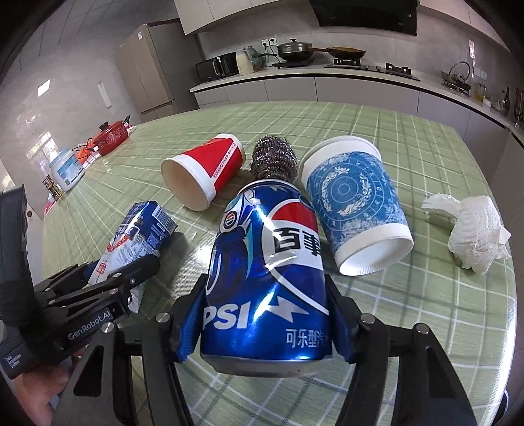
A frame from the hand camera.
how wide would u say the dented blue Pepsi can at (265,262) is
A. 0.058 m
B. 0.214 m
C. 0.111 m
A
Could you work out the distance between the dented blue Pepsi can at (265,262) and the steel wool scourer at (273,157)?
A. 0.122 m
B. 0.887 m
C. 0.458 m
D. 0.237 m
A
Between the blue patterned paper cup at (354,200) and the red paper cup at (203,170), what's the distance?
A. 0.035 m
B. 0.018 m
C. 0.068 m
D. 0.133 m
D
